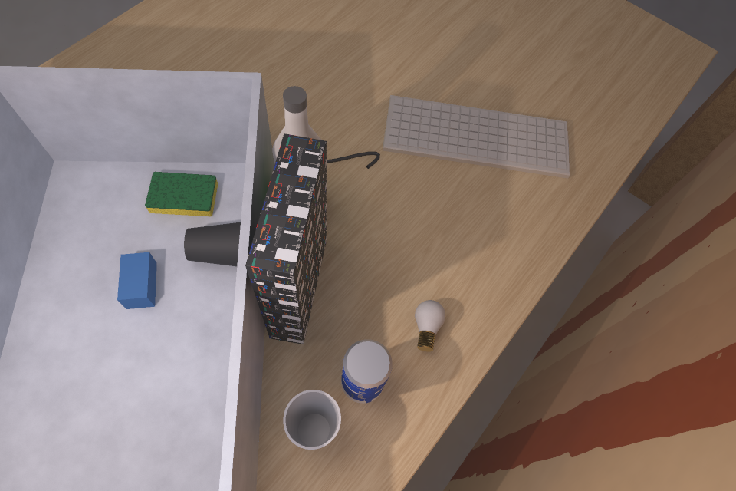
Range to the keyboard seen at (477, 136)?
1026 millimetres.
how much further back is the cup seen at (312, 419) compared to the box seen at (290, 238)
184 millimetres.
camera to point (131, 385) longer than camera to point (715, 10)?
No.
